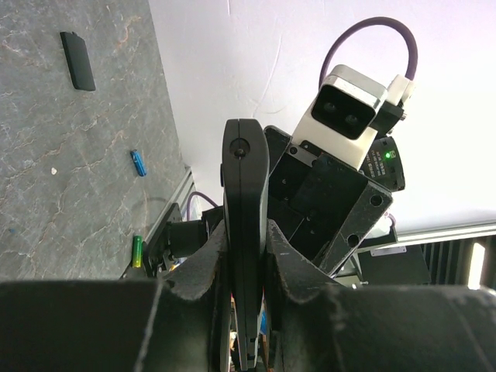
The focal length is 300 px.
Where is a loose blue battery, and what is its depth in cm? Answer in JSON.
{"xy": [138, 163], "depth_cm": 45.3}
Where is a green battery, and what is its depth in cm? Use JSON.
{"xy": [136, 252], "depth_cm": 40.4}
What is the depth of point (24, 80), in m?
0.25
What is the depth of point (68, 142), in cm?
29.9
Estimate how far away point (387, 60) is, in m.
0.72
